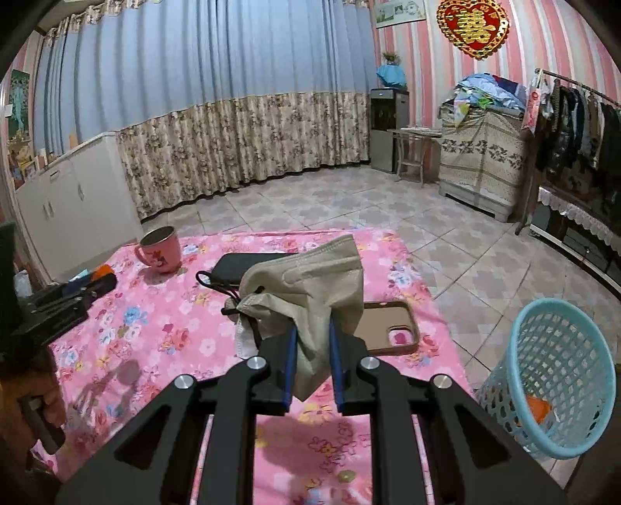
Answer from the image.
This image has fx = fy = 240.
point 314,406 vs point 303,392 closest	point 303,392
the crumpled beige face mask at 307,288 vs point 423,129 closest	the crumpled beige face mask at 307,288
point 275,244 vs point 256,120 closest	point 275,244
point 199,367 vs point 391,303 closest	point 199,367
